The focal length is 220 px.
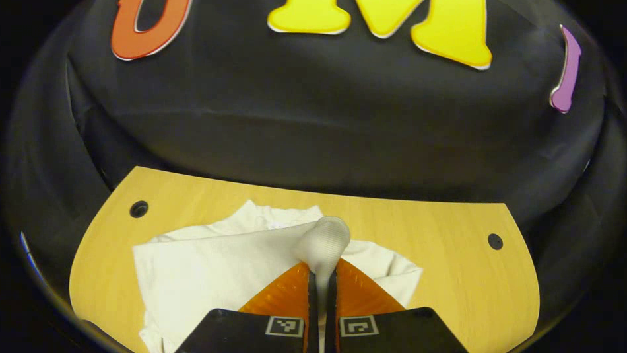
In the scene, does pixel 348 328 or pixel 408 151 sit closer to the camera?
pixel 348 328

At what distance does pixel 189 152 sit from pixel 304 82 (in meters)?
0.314

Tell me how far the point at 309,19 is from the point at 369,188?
36.4 centimetres

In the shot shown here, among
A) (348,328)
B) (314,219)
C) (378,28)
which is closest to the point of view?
(348,328)

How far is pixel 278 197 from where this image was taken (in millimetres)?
439

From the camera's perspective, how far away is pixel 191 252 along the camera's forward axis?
31.5cm

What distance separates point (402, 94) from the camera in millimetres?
265

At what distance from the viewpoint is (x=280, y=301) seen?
0.287 feet

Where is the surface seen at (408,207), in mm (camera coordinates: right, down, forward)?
(207, 79, 426)

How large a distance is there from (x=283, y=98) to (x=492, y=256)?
0.550 meters

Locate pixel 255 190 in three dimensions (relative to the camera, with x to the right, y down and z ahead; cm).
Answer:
(-12.8, 3.4, 45.0)

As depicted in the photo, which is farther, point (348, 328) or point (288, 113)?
point (288, 113)

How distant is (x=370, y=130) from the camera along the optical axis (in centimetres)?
32.1

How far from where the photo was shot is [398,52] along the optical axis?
221mm

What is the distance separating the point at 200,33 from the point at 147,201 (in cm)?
43.8

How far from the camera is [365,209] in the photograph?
42.3 cm

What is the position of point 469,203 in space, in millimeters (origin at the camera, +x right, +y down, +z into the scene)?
(401, 82, 433)

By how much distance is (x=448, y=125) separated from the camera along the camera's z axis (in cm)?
29.1

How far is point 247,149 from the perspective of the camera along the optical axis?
0.383 m

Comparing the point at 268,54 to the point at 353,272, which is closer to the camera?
the point at 353,272

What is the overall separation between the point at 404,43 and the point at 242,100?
0.871ft

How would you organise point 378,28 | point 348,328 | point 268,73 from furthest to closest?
point 268,73
point 378,28
point 348,328

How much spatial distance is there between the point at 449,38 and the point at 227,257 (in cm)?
51.8
